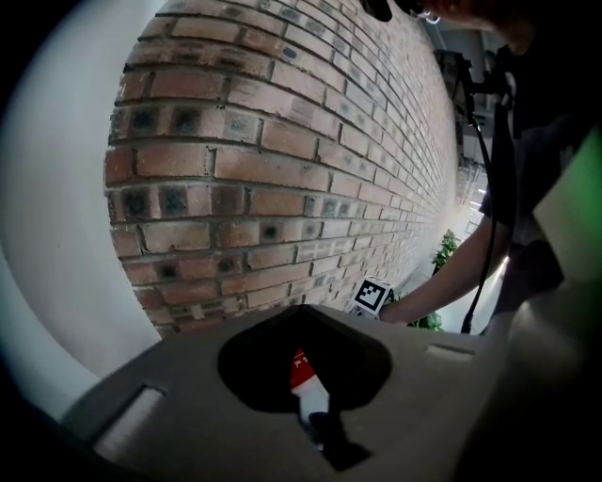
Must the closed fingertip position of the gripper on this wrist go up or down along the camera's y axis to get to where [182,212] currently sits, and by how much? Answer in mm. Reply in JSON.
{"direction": "up", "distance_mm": 92}

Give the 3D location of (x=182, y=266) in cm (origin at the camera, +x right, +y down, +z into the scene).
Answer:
(-21.4, 5.4, 21.2)

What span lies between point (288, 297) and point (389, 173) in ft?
1.837

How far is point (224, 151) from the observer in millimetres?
186

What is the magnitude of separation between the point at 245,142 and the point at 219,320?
0.396 meters

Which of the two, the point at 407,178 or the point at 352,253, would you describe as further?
the point at 407,178

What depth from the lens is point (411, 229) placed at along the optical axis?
2.883 ft

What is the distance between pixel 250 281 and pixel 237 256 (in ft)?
0.246

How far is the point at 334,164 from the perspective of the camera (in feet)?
1.008

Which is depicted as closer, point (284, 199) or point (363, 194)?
point (284, 199)

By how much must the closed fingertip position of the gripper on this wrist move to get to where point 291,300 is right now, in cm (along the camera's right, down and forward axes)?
(-3.6, 14.6, 31.0)

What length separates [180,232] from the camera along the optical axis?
19.3cm

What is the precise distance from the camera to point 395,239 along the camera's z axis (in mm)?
737

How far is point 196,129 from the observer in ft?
0.490

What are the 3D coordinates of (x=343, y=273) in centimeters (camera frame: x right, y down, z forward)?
(16.9, 14.3, 53.1)

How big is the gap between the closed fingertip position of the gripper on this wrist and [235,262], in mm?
211

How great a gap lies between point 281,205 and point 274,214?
2.3 cm

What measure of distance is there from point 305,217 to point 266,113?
0.724 feet

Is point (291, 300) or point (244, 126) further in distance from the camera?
point (291, 300)

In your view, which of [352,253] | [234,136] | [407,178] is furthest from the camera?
[407,178]

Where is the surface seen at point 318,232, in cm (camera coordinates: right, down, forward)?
(4.7, -1.0, 36.5)

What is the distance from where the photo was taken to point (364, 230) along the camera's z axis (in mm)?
488

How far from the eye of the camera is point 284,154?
0.785 ft

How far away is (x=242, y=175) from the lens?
0.216 metres

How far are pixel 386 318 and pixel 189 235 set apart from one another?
16.55 inches

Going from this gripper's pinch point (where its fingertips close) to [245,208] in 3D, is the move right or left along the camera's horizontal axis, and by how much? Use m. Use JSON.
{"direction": "left", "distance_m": 0.106}

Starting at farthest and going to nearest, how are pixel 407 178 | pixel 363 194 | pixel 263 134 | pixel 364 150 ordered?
1. pixel 407 178
2. pixel 363 194
3. pixel 364 150
4. pixel 263 134
